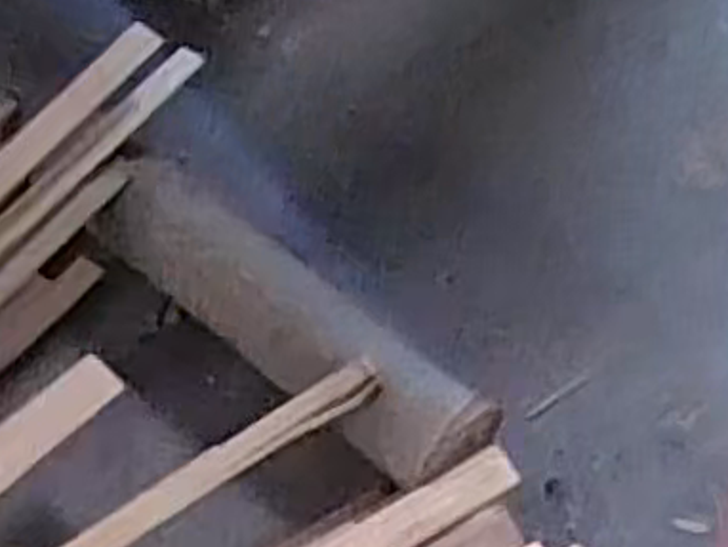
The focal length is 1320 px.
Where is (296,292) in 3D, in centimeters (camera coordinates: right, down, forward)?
(-3.5, 1.0, 68.8)

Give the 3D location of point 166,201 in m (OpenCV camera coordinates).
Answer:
(-0.104, -0.038, 0.699)

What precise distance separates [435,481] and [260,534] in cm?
10.6

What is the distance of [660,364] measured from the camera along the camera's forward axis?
0.689 meters

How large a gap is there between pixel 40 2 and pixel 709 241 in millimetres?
450

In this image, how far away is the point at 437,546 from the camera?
603 millimetres

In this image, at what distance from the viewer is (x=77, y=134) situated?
2.311 feet

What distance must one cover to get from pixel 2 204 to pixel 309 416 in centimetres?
19.8

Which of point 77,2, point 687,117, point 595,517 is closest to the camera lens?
point 595,517

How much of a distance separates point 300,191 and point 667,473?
25.5 centimetres

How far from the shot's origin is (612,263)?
71.9 cm

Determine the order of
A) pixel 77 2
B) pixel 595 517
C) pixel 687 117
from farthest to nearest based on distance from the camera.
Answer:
pixel 77 2 → pixel 687 117 → pixel 595 517

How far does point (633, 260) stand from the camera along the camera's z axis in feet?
2.364

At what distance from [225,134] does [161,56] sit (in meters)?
0.077

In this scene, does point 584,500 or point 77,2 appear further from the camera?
point 77,2

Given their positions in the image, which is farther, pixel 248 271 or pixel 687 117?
pixel 687 117

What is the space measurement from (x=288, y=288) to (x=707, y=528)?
0.784 feet

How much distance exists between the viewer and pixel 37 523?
0.692 meters

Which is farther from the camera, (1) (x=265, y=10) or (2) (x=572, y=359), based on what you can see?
(1) (x=265, y=10)

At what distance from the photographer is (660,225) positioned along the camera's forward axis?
0.731m

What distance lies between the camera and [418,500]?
61.5 centimetres

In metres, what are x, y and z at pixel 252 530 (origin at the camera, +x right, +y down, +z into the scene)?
(-0.056, 0.129, 0.671)

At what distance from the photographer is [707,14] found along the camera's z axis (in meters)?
0.804
